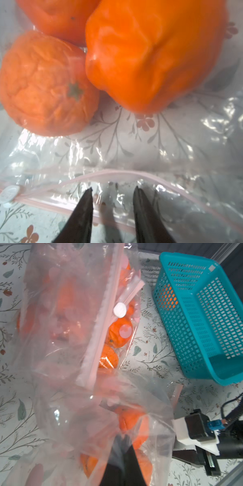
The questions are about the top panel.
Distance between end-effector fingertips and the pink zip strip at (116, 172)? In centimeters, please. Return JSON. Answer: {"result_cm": 1.6}
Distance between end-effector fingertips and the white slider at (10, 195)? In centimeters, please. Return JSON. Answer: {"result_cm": 10.9}
